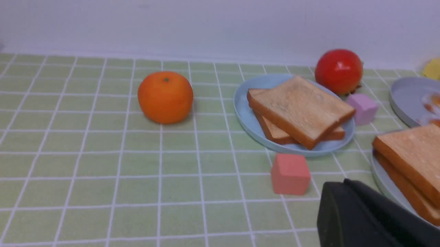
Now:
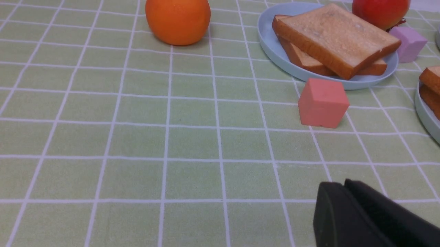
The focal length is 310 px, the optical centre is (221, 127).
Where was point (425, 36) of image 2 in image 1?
[380, 97]
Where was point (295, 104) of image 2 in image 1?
[268, 174]
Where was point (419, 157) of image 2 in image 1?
hidden
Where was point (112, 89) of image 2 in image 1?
[111, 172]
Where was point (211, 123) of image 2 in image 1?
[196, 198]
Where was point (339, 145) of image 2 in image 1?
[305, 211]
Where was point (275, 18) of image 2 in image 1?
[249, 92]
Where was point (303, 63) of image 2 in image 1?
[273, 136]
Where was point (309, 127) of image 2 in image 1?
[281, 195]
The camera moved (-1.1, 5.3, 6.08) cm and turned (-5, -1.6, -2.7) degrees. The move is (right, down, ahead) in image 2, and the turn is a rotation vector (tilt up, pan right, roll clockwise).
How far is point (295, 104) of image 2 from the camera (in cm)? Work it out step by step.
Match in image 1: (268, 174)
Lens distortion: small
Corrected for the turn = (268, 174) rotated by (5, 1.6, 2.7) degrees = (275, 149)
Disparity in y = 149 - 104 = 45 px
Pixels from centre = 149 - 127 = 22 px
Depth = (focal length × move down - pixels from centre × move ahead) / disparity = (310 × 5.3 - 22 × 6.08) / 45 = (1643 - 133.76) / 45 = 1509.24 / 45 = 33.5 cm
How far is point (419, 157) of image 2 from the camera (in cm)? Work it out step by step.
Match in image 1: hidden, so can't triangulate
Estimated depth ≈ 30.9 cm
